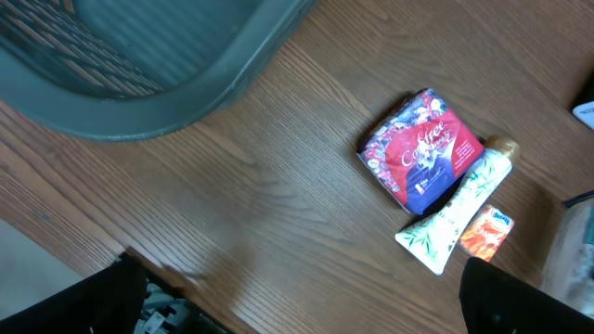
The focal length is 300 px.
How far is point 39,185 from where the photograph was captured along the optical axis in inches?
15.27

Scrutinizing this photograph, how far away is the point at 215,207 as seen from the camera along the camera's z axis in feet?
1.361

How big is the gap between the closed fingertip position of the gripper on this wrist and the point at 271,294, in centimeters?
36.5

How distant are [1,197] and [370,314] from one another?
52.4 cm

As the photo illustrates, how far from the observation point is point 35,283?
1.290 ft

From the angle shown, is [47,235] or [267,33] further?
[47,235]

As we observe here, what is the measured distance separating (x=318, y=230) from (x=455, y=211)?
0.186 m

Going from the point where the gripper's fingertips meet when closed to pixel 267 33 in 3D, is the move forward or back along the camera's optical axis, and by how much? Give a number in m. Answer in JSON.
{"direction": "forward", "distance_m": 0.043}

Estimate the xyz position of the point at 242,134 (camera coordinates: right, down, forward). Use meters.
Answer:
(-0.077, -0.046, 0.415)

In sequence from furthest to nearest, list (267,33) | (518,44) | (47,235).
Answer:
(518,44) → (47,235) → (267,33)

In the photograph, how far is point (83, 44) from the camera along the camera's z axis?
0.246 m

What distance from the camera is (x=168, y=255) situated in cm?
41.0

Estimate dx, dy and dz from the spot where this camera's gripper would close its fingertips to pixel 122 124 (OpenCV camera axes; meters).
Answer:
(-0.076, -0.053, 0.035)

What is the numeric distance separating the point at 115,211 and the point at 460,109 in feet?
1.682

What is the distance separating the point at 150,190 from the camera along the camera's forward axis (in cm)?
40.4

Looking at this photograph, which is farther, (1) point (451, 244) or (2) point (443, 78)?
(2) point (443, 78)

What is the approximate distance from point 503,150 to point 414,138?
142 millimetres

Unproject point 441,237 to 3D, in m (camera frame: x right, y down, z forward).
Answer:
(0.191, 0.093, 0.401)

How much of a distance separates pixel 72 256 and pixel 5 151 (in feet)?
0.519

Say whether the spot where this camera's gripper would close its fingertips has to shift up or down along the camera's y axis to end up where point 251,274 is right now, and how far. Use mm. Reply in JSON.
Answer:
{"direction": "down", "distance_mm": 116}

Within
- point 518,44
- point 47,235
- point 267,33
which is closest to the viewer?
point 267,33

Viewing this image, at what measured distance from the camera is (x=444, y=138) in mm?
385

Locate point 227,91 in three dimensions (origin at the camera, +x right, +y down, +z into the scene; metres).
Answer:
(-0.032, -0.035, 0.137)

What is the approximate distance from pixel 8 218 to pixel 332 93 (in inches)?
18.02

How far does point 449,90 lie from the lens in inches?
17.60

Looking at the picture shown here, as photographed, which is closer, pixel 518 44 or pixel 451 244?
pixel 451 244

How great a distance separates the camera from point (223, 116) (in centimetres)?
41.1
